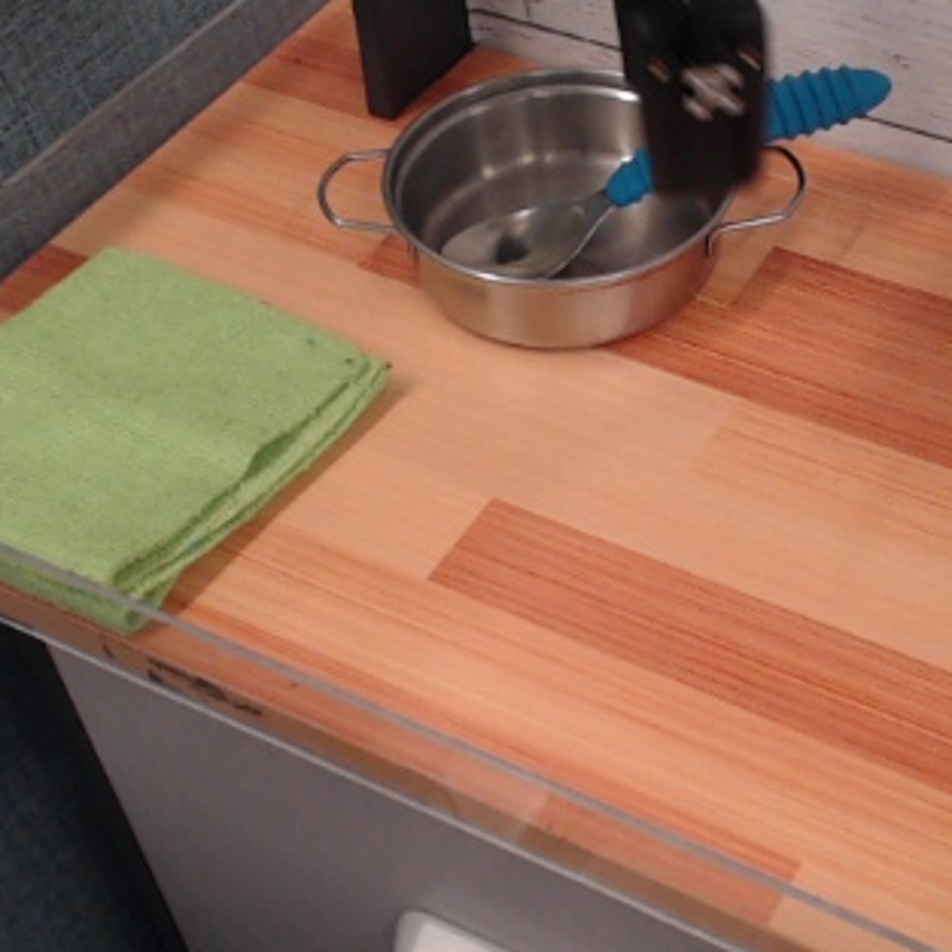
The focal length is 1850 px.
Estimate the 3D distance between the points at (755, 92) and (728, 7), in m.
0.020
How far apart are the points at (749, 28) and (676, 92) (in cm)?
2.1
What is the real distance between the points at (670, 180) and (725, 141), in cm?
1.5
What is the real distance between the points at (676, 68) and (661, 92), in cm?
0.7
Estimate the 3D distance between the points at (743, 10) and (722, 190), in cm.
4.9
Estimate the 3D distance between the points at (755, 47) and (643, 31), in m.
0.024
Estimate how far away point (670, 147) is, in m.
0.417
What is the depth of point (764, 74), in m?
0.398
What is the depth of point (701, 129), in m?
0.415
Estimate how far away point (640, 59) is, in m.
0.391
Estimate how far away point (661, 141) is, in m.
0.406
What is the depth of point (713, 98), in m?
0.389
